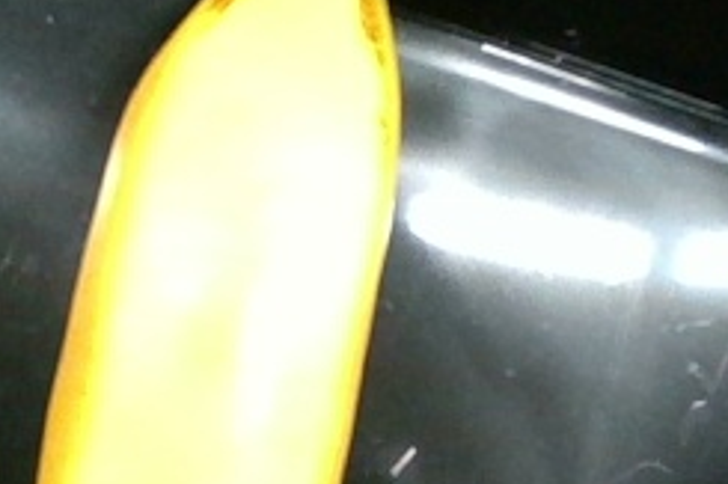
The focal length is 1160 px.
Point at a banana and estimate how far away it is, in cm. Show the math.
Pixel: (221, 360)
Endpoints: (48, 412), (345, 451)
Span in the image = √((345 - 48)² + (451 - 412)²) = 300 px
Real span ≈ 3.5 cm
Distance from the camera = focal length × real span / span in the image = 1160 × 3.5 / 300 = 13.5 cm
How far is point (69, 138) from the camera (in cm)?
16.6
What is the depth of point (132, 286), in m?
0.127
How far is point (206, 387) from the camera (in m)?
0.127
